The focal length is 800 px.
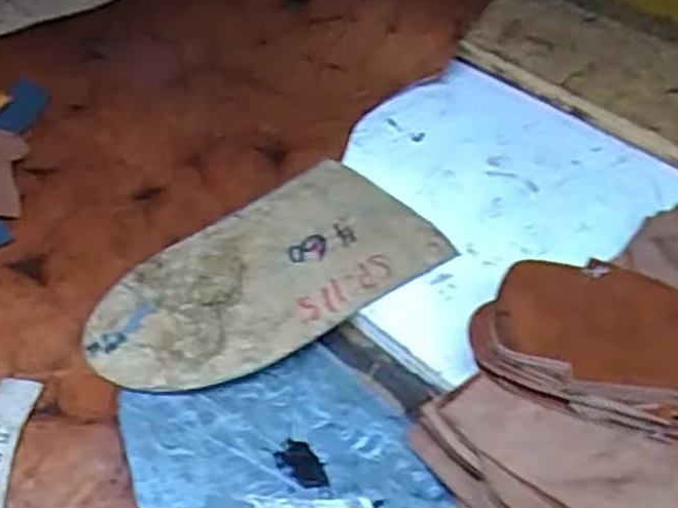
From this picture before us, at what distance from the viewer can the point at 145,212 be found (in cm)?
67.1

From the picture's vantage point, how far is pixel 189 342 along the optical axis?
569 mm

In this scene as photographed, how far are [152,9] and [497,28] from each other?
15.51 inches

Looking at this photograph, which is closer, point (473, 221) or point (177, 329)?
point (177, 329)

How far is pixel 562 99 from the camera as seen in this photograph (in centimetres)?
75.4

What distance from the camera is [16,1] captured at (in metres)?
0.945

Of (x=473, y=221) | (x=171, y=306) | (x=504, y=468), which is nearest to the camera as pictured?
(x=504, y=468)

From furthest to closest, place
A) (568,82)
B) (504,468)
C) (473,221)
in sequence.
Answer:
(568,82) > (473,221) > (504,468)

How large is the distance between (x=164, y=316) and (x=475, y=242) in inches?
9.93

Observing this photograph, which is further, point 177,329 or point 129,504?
point 177,329

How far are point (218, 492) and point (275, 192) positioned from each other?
10.90 inches

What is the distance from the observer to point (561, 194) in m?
0.694

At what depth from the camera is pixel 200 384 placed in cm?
55.0

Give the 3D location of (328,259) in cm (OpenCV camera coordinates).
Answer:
(-0.9, 0.5, 62.8)

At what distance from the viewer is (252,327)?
22.89 inches

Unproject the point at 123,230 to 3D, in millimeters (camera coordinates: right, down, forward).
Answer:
(-180, -19, 656)

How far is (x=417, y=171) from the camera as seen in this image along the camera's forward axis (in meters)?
0.703

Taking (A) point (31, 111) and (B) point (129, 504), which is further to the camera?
(A) point (31, 111)

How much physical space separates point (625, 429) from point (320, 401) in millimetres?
193

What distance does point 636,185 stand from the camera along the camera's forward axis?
27.59 inches

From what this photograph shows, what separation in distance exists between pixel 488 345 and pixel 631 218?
229mm

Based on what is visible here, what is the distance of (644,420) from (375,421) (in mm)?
166

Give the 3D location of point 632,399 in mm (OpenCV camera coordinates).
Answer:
(168, 85, 478)
